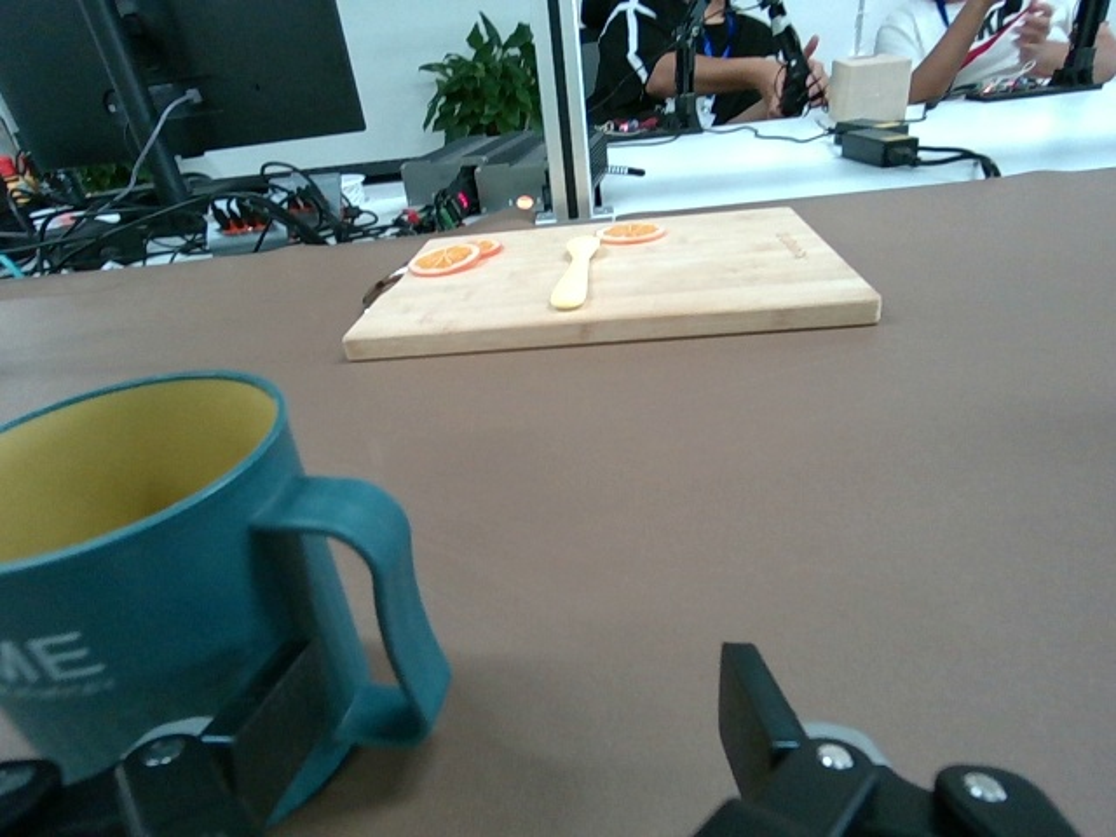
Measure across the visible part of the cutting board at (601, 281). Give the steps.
Actual span ≈ 32.4 cm
Endpoints: (381, 297), (847, 264)
Span in the image = √((847 - 381)² + (297 - 264)²) = 467 px
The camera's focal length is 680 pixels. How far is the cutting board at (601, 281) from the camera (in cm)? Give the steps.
Distance from the camera = focal length × actual span / span in the image = 680 × 32.4 / 467 = 47.2 cm
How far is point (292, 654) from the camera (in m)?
0.141
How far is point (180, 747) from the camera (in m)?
0.107
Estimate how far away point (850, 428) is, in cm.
30.6
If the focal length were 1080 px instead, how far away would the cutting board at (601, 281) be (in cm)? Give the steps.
Distance from the camera = focal length × actual span / span in the image = 1080 × 32.4 / 467 = 74.9 cm
